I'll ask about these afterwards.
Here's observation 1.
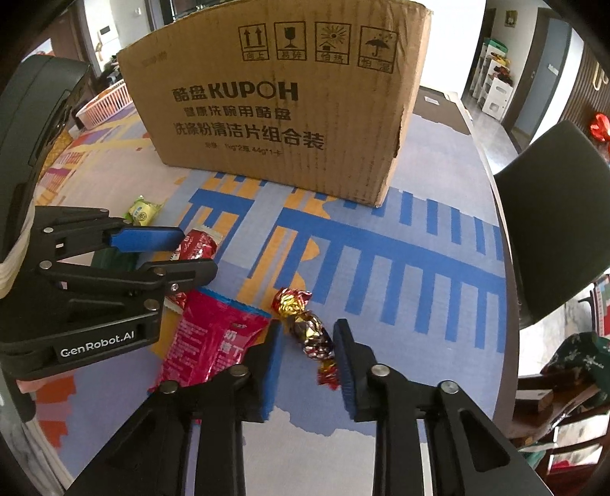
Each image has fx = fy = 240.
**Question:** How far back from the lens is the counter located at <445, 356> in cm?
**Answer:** 12.2

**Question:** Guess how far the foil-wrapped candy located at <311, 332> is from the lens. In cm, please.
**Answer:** 11.0

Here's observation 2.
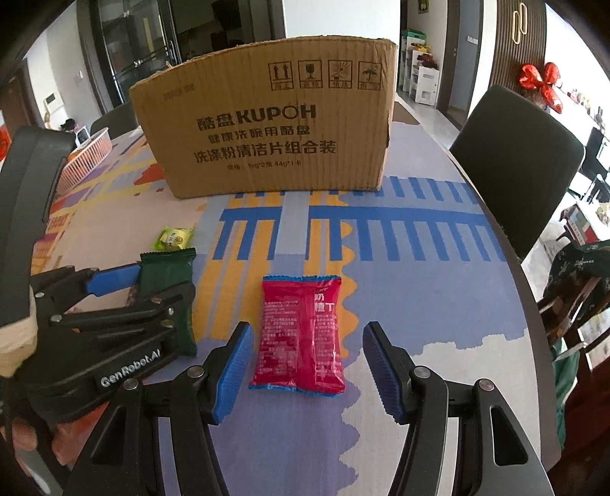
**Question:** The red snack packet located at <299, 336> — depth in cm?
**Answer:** 13.3

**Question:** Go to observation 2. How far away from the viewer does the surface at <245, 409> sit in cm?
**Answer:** 12.2

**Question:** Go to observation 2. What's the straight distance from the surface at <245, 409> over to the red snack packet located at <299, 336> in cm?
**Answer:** 6.0

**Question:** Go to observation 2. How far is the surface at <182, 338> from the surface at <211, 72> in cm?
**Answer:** 20.0

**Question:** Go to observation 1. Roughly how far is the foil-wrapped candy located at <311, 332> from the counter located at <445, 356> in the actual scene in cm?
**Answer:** 9.0

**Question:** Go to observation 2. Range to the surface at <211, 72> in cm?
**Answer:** 12.3

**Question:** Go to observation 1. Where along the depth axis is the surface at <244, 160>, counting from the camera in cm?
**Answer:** 17.3

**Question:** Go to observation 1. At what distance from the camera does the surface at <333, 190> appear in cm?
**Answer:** 17.3

